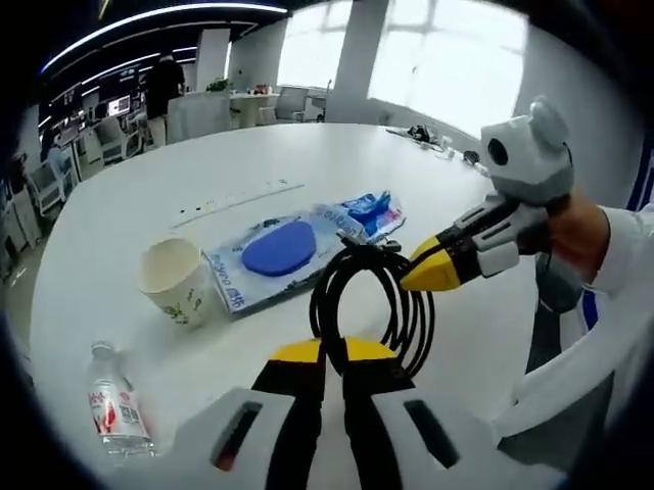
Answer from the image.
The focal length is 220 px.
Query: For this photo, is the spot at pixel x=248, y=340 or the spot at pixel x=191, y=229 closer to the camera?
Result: The spot at pixel x=248, y=340.
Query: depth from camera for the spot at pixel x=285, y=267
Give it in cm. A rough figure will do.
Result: Approx. 26 cm.
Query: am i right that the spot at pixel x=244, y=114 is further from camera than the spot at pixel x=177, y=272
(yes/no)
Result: Yes.
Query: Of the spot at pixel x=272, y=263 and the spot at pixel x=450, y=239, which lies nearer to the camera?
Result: The spot at pixel x=450, y=239.
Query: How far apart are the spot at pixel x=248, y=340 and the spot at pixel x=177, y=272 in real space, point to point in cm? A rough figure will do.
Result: Approx. 10 cm.
